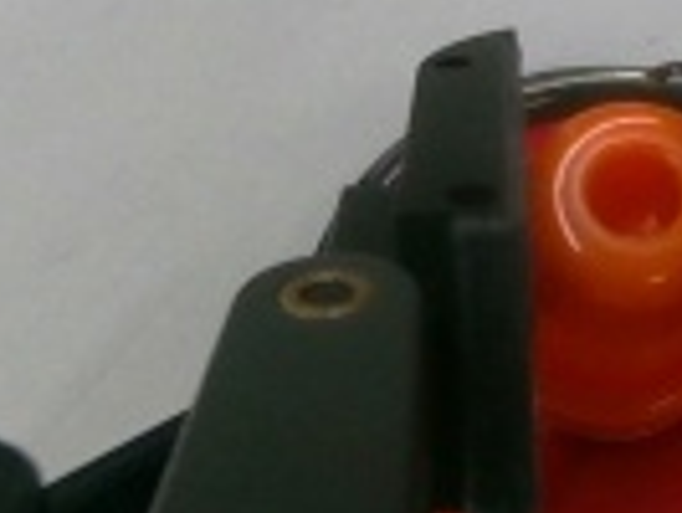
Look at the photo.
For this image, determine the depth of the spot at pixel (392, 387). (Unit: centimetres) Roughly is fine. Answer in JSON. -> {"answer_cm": 6}
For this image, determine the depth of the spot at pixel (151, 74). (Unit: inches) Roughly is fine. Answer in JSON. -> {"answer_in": 6}
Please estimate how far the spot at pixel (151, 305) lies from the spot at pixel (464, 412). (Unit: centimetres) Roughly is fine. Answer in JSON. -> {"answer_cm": 7}
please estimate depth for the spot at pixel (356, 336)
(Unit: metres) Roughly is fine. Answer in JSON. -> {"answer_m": 0.07}
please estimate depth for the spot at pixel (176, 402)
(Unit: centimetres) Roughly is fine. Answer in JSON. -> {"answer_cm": 13}
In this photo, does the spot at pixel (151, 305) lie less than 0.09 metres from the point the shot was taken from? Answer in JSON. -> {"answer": false}
